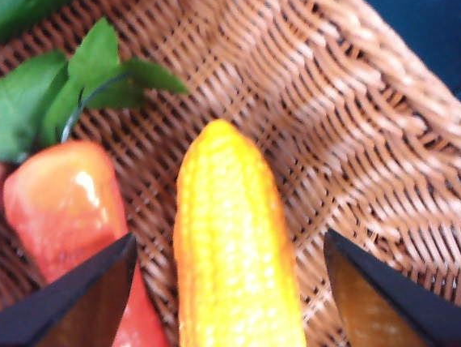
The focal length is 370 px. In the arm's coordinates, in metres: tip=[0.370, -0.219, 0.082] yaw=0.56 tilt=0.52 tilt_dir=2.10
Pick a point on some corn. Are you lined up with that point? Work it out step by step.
Corn: pixel (237, 250)
Spot straight below the gripper: (234, 240)
Error right in the image ≈ 0.001 m
Error up in the image ≈ -0.003 m
Image right, in the arm's axes = (cos(yaw), sin(yaw)) = (cos(0.56), sin(0.56)) = (0.847, 0.531)
Image up, in the arm's axes = (-sin(yaw), cos(yaw)) = (-0.531, 0.847)
Move = error right * image right + error up * image up = 0.001 * (0.847, 0.531) + (-0.003) * (-0.531, 0.847) = (0.002, -0.002) m
New position = tip + move = (0.370, -0.219) + (0.002, -0.002) = (0.372, -0.221) m
Distance to move = sqrt(0.002^2 + (-0.002)^2) = 0.003 m
Lined up (within 0.02 m)? 0.003 < 0.02, so yes
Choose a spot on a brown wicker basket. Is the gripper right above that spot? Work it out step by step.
Brown wicker basket: pixel (354, 120)
Spot straight below the gripper: (234, 240)
Error right in the image ≈ 0.048 m
Error up in the image ≈ 0.045 m
Image right, in the arm's axes = (cos(yaw), sin(yaw)) = (cos(0.56), sin(0.56)) = (0.847, 0.531)
Image up, in the arm's axes = (-sin(yaw), cos(yaw)) = (-0.531, 0.847)
Move = error right * image right + error up * image up = 0.048 * (0.847, 0.531) + 0.045 * (-0.531, 0.847) = (0.017, 0.064) m
New position = tip + move = (0.370, -0.219) + (0.017, 0.064) = (0.387, -0.155) m
Distance to move = sqrt(0.017^2 + 0.064^2) = 0.066 m
Lined up (within 0.02 m)? 0.066 >= 0.02, so no
